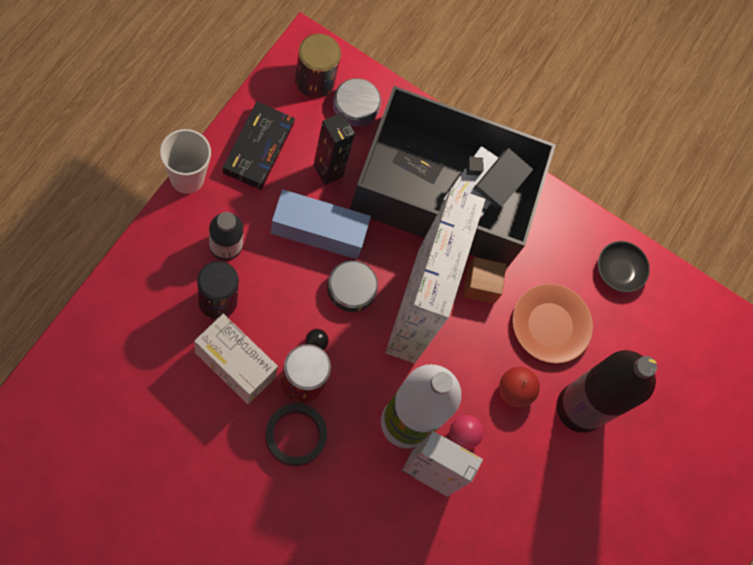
From the camera, how far is the spot at (x=450, y=101)? around 2.90 meters
What's the depth of the block located at (x=503, y=178) in this frame? around 1.89 meters
Which is closest to the camera between the spot at (x=58, y=47) and the spot at (x=371, y=104)? the spot at (x=371, y=104)
Tell me the distance from the viewpoint to the box located at (x=235, y=359). around 1.77 meters
Say which is nearer to the lens: the spot at (x=664, y=117) or the spot at (x=536, y=205). the spot at (x=536, y=205)
What's the z-distance of the spot at (x=203, y=161) from the camera? around 1.90 meters
What distance is the spot at (x=695, y=436) from the camera at? around 1.92 meters
